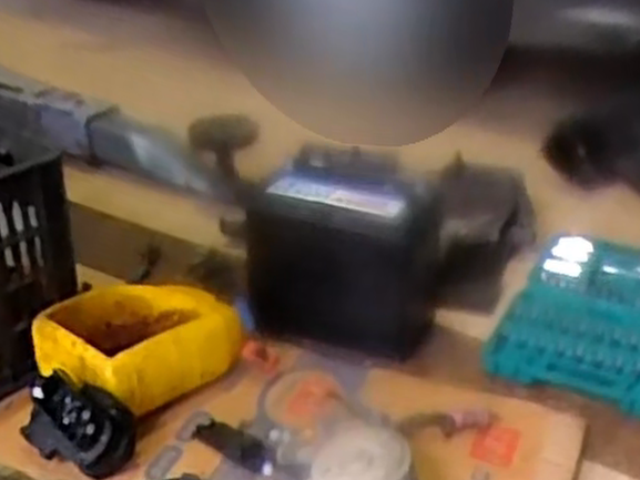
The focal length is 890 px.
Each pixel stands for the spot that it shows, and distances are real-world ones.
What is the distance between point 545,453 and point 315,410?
0.879 feet

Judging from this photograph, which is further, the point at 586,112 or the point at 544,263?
the point at 586,112

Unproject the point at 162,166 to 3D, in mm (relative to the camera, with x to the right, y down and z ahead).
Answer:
(-285, -132, 1607)

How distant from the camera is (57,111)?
1.616m

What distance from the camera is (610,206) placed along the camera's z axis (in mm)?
1663

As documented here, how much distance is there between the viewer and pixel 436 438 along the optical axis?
3.320 feet

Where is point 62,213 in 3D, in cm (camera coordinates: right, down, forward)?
(-30.8, -3.2, 106.8)

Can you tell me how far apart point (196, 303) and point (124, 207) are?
0.586 meters

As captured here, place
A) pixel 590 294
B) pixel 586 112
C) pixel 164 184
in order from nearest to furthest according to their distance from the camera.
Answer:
pixel 590 294, pixel 164 184, pixel 586 112

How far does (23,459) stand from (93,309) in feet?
0.721

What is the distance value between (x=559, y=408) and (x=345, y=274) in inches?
12.14

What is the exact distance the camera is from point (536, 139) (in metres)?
1.903

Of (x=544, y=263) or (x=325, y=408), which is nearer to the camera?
(x=325, y=408)

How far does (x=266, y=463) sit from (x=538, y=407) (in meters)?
0.340

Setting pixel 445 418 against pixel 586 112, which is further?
pixel 586 112

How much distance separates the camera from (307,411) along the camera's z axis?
1031mm

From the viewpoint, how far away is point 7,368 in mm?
1068

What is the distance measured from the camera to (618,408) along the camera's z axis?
3.510ft

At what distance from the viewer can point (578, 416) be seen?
1.062 m

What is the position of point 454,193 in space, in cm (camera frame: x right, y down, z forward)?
(19.9, -6.9, 131.2)

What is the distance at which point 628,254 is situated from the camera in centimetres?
143.5

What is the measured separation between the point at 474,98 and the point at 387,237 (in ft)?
3.148

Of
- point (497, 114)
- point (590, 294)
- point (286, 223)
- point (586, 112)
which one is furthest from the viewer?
point (586, 112)
